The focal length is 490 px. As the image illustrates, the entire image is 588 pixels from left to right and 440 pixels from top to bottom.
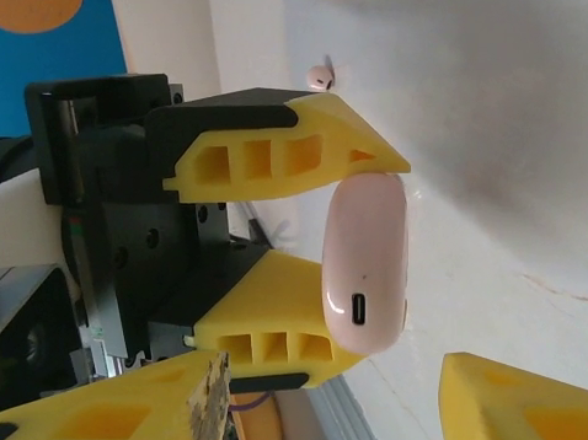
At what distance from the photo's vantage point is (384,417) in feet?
1.054

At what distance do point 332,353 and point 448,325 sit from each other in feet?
0.284

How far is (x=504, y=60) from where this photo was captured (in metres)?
0.142

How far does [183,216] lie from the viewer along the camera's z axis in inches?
6.81

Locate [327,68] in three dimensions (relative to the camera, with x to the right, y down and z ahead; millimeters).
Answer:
(20, -91, 285)

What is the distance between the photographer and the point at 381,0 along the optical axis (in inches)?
8.13

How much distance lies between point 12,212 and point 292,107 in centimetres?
7.9

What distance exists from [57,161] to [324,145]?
75 millimetres

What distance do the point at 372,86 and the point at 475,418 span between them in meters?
0.189

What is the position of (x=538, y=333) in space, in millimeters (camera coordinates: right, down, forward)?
(81, 38, 155)

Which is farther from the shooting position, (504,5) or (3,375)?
(504,5)

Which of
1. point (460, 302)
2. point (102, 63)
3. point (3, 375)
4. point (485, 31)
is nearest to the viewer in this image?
point (3, 375)

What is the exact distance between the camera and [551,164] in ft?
0.438

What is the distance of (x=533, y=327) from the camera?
6.16 inches

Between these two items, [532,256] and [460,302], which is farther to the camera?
[460,302]

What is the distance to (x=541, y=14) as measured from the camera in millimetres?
125

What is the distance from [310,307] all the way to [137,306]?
0.174 ft

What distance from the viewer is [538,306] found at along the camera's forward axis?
152 mm

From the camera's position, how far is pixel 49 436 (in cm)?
6.4

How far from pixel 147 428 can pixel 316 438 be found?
1.851 ft

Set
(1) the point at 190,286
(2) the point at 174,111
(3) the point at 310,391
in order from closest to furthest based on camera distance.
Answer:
(2) the point at 174,111 < (1) the point at 190,286 < (3) the point at 310,391

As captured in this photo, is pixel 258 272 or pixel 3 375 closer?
pixel 3 375

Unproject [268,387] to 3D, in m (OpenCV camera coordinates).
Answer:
(-0.008, 0.052, 0.151)
